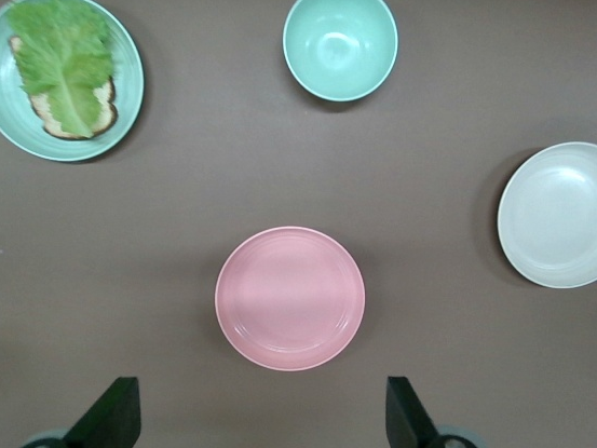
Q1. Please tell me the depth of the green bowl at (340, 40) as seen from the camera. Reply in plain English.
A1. I'd estimate 525 mm.

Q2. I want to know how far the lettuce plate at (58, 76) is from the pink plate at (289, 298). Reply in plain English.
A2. Just about 398 mm.

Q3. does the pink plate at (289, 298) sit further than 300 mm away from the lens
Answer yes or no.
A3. Yes

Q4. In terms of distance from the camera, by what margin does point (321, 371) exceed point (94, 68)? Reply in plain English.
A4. Approximately 93 mm.

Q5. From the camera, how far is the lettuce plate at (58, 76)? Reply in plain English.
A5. The depth is 489 mm.

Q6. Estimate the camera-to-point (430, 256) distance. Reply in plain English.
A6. About 580 mm from the camera.

